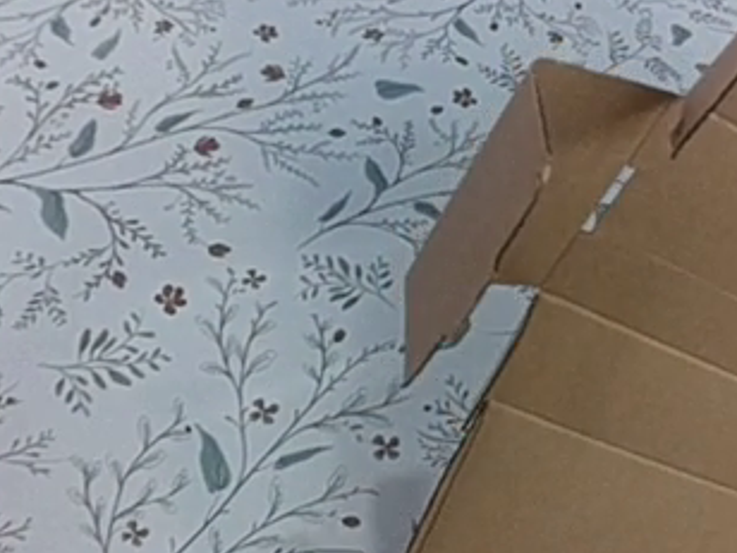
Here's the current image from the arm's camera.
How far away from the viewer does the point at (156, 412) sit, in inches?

Estimated at 15.3 inches.

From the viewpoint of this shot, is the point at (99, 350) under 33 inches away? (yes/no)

yes

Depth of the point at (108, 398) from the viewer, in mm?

390 millimetres.

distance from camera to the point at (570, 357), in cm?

About 28.2 centimetres.

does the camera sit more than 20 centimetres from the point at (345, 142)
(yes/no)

yes

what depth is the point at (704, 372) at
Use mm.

Maybe 278 millimetres.

